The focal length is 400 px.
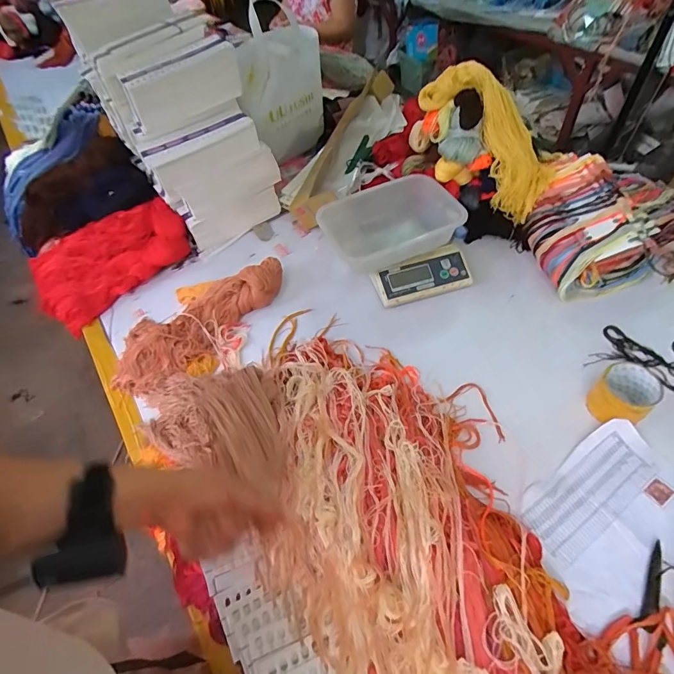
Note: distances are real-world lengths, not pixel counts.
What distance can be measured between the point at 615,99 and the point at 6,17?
9.922 ft

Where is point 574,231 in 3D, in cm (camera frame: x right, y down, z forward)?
(48.4, -21.5, 82.0)

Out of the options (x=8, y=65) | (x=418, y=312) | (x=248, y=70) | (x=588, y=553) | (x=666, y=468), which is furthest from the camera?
(x=8, y=65)

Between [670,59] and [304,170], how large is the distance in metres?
1.758

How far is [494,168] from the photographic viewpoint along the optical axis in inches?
34.13

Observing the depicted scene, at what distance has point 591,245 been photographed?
79.6cm

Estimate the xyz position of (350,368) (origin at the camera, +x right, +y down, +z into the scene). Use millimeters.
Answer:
(26, 60, 758)

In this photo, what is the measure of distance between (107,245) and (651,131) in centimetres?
271.3

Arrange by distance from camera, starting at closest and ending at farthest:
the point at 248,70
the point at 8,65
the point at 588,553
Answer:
the point at 588,553, the point at 248,70, the point at 8,65

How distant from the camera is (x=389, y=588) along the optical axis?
49.7cm

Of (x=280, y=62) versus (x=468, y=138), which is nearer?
(x=468, y=138)

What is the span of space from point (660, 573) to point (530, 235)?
0.651 m

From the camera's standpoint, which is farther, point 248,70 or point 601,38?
point 601,38

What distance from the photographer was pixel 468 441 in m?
0.672

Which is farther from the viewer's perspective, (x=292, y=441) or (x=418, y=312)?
(x=418, y=312)

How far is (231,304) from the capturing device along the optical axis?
0.859m

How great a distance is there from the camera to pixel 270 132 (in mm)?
1121

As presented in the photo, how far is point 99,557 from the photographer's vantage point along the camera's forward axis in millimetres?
360

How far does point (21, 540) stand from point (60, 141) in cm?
107.3

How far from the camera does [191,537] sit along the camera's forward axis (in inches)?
16.21

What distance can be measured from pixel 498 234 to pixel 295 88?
0.656 metres

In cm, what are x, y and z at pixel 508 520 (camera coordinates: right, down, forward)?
(24.9, 26.7, 58.4)

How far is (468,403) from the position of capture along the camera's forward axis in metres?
0.713
